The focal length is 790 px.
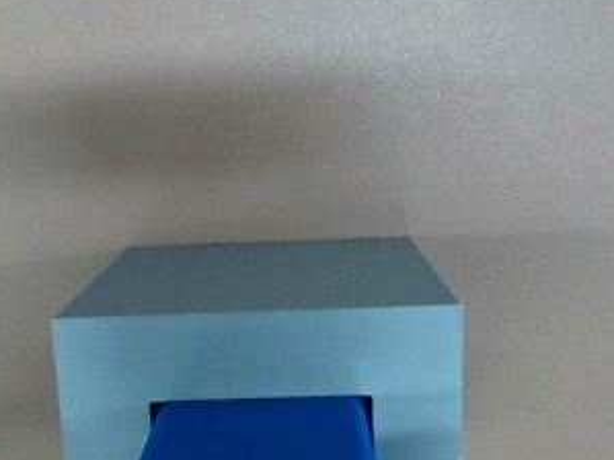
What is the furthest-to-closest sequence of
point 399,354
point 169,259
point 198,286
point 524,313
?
point 524,313, point 169,259, point 198,286, point 399,354

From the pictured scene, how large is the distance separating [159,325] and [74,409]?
2.8 centimetres

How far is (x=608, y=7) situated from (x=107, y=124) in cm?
15.9

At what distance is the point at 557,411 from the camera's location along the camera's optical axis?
0.264m

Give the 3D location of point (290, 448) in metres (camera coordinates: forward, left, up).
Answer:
(0.149, 0.003, -0.041)

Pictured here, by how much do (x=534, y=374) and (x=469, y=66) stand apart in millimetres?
103

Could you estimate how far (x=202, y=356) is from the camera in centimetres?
17.9

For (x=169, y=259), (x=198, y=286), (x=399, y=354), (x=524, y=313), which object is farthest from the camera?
(x=524, y=313)

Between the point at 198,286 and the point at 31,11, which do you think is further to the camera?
the point at 31,11

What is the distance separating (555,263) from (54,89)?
168 millimetres

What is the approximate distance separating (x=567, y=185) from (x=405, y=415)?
109mm

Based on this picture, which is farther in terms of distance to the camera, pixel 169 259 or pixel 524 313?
pixel 524 313

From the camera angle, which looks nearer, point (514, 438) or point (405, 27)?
point (405, 27)

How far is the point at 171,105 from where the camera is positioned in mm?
245

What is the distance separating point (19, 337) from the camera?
25.6 cm

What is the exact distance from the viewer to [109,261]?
0.830 feet

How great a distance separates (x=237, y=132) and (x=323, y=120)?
0.027m

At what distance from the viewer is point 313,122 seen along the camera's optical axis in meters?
0.247

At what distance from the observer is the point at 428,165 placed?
0.819 ft

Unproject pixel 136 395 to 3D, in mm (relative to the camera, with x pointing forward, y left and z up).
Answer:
(179, 39, -38)

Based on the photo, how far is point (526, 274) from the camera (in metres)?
0.256

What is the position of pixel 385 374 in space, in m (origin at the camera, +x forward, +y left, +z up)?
(0.180, -0.018, -0.033)

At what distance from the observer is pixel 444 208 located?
25.2 cm
